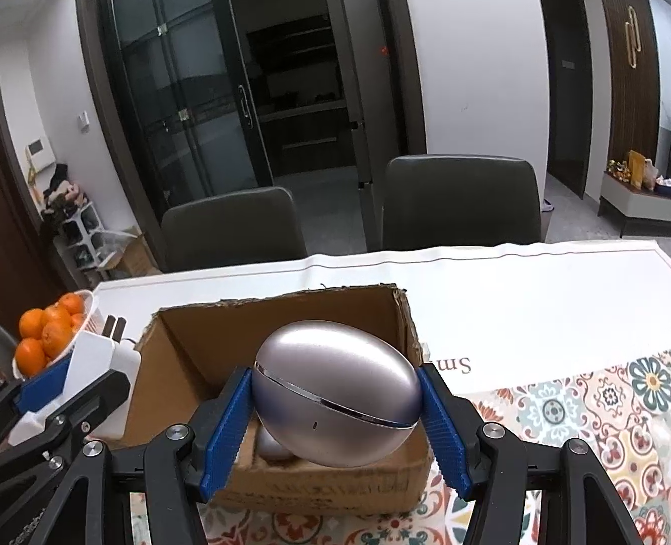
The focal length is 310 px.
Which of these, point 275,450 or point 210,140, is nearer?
point 275,450

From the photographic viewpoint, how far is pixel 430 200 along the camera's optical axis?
2.173 feet

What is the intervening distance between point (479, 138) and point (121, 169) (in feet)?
5.793

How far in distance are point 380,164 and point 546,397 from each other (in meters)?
1.395

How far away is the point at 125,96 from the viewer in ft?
3.825

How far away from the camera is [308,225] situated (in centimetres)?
227.5

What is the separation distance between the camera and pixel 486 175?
0.620m

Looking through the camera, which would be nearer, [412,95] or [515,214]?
[515,214]

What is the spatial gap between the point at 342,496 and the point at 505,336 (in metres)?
0.298

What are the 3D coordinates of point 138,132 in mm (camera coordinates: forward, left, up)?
(1298, 1049, 767)

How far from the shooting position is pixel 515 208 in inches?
24.21

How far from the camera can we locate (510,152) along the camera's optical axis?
1136 mm

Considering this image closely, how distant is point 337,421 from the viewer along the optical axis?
0.088 meters

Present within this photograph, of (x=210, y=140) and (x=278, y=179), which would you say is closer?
(x=210, y=140)

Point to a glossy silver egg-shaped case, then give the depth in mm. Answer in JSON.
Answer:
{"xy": [337, 392], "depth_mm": 92}

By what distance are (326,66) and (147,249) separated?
8.144ft

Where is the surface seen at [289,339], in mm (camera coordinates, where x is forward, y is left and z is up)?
(106, 16, -23)

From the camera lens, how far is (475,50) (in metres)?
0.901
